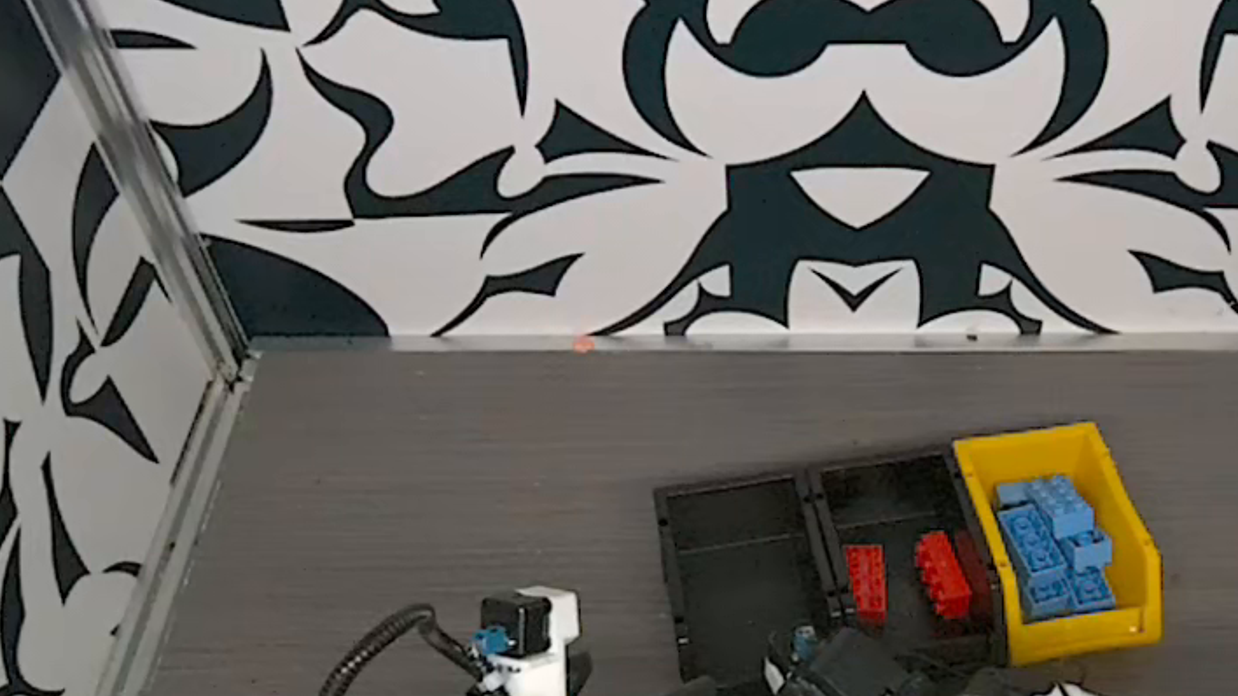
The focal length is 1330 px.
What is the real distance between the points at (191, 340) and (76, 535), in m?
0.273
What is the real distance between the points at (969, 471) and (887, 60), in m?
0.335
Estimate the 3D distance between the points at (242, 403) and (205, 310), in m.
0.090
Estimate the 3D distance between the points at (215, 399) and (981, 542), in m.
0.754
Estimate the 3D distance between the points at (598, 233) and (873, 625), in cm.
43.5
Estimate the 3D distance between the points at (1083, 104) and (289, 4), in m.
0.635
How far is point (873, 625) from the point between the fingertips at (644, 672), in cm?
25.4
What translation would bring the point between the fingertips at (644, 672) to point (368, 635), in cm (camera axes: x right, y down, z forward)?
-9.4, -5.1, -24.7
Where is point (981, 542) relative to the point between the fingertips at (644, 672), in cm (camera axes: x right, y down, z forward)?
23.6, -7.4, 17.5
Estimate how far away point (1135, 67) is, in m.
1.079
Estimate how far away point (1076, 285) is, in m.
1.251
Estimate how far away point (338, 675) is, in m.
0.579
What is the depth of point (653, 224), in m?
1.177
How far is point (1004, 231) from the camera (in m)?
1.204
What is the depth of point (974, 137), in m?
1.119
